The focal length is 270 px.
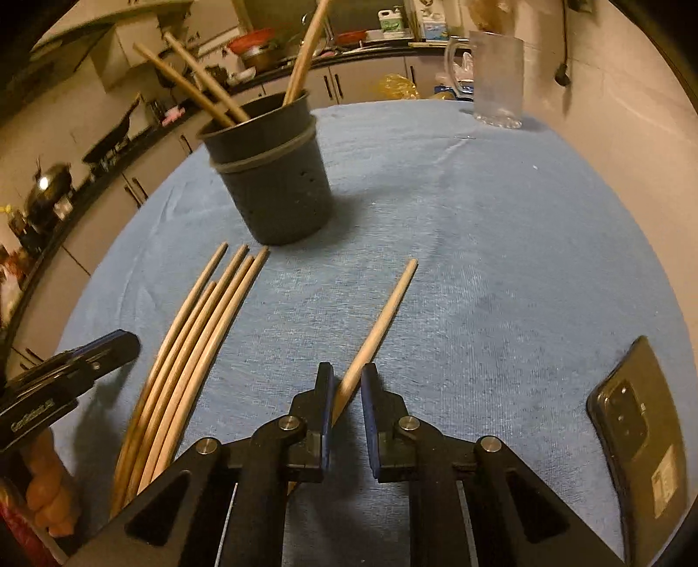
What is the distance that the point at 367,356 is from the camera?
0.131m

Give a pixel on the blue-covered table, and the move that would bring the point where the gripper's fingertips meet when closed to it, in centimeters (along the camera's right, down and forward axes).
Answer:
(480, 262), offset (8.5, -6.1, 2.3)

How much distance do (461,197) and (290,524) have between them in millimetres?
245

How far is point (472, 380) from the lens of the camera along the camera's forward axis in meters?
0.115

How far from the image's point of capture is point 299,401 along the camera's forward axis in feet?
0.312

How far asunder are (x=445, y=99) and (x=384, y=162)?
0.616 metres

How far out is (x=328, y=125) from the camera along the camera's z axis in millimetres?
340

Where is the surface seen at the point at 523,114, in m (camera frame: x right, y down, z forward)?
(0.312, -0.324, 0.301)

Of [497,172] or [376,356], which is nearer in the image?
[376,356]

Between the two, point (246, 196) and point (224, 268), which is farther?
point (224, 268)

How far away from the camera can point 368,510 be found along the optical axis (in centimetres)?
9.1

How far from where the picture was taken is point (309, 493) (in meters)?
0.100

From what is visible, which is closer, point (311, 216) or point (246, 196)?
point (246, 196)

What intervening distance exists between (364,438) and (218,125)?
220 mm

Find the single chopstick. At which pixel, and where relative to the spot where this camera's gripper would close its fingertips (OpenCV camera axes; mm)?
[384, 323], offset (20, -25, 11)

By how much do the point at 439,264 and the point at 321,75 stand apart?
53.56 inches

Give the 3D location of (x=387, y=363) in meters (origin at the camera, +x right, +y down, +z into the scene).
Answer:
(0.022, 0.031, 0.130)

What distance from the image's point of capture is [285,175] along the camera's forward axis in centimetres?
15.1

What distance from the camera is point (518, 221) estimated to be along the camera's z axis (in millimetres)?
166
